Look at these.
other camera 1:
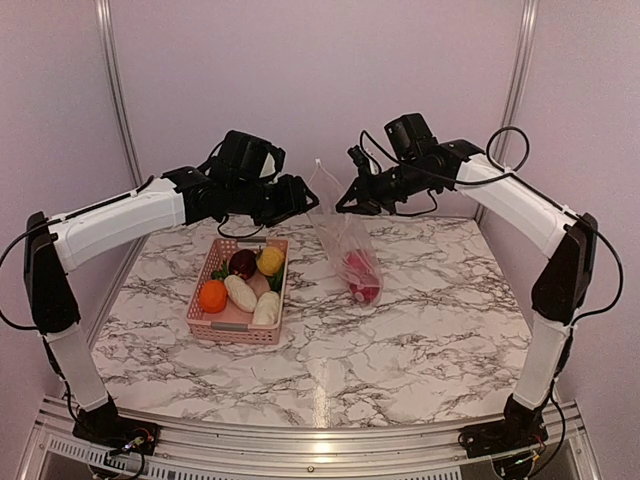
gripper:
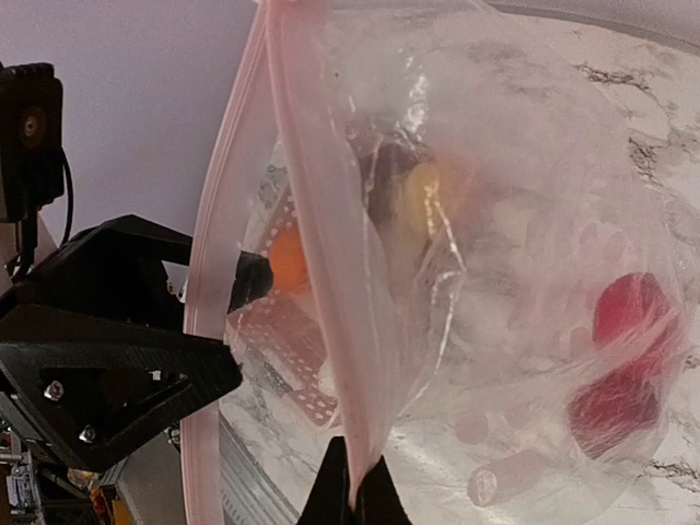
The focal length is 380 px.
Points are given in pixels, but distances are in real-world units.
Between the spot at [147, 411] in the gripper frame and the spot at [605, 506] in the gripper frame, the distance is 36.0 centimeters.
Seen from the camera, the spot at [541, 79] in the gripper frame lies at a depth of 34.0 centimeters.
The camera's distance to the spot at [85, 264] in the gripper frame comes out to 13.7 centimeters.
